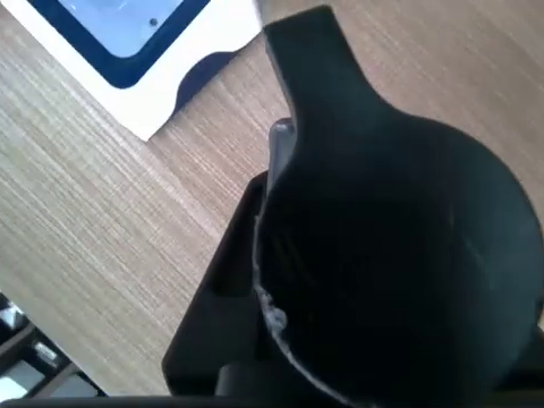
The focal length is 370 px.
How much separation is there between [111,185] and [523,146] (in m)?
0.25

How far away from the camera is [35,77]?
8.88 inches

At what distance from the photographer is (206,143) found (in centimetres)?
22.1

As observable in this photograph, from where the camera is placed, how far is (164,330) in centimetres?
21.4

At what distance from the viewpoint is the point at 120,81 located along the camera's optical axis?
218 mm

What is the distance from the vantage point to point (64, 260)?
0.22 meters

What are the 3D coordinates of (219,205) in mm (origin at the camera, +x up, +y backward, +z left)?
(-1, -218, 30)

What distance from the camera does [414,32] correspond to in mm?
221

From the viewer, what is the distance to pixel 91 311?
0.22m

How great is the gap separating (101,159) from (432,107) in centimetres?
19.9

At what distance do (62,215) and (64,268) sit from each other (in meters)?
0.03

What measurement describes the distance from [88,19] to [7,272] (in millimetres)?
149

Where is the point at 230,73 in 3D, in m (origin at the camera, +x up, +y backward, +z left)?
(0.078, -0.223, 0.024)

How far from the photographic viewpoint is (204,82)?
22.2 centimetres

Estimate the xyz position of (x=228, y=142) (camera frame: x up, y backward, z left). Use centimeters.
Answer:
(3.6, -22.0, 2.5)

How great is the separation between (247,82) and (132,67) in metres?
0.07

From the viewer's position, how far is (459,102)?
218 mm

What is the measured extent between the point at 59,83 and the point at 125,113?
0.04 meters
